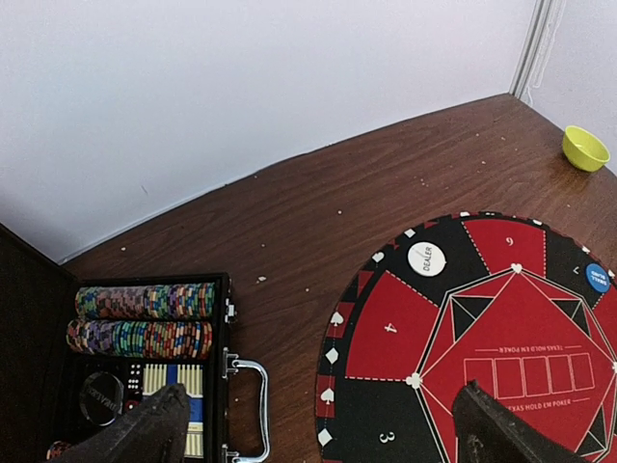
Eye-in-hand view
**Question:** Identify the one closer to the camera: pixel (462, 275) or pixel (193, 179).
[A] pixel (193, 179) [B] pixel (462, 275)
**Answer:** [B]

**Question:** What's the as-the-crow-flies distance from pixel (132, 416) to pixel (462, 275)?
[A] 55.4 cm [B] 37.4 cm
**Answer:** [B]

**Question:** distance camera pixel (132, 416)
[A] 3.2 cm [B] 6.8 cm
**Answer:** [B]

